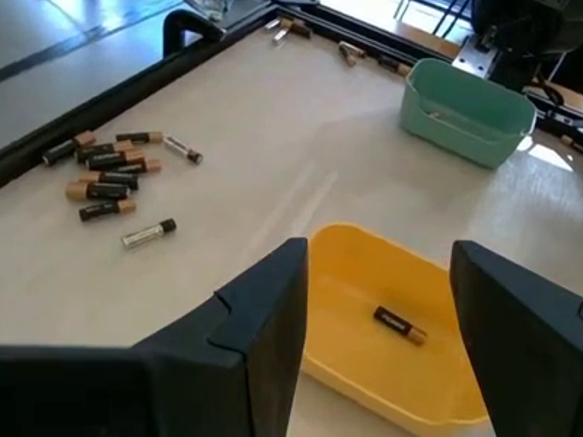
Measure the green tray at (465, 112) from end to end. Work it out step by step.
Physical span ≈ 14.7 cm
Edge pixels: (404, 88), (525, 139)
Span in pixels = √((525 − 404)² + (139 − 88)²) = 131 px
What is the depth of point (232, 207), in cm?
43.0
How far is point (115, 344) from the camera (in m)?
0.32
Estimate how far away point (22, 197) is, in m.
0.39
